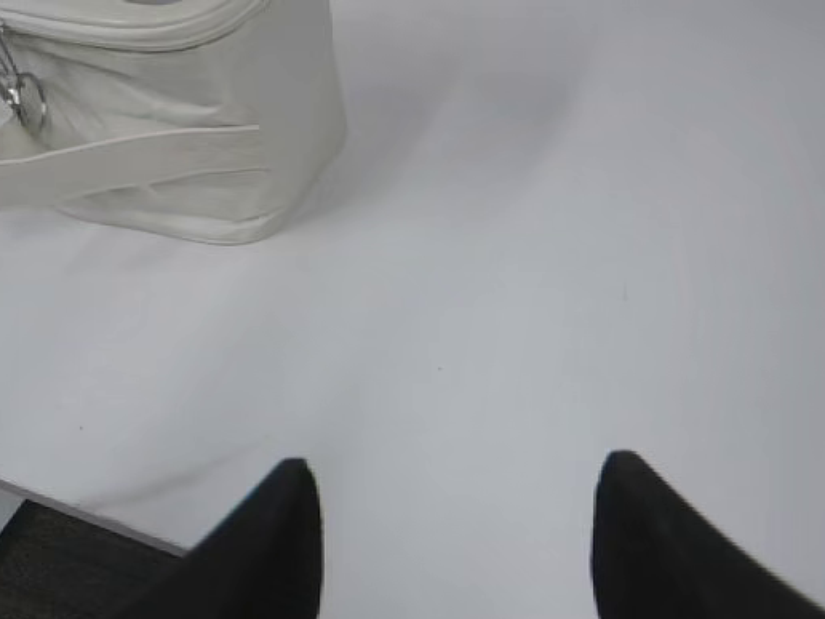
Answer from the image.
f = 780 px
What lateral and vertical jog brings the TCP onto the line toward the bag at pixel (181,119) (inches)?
left by 5 inches, up by 1 inch
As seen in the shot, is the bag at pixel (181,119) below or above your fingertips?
above
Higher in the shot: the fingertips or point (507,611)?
the fingertips
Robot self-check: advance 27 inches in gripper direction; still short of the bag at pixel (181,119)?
no
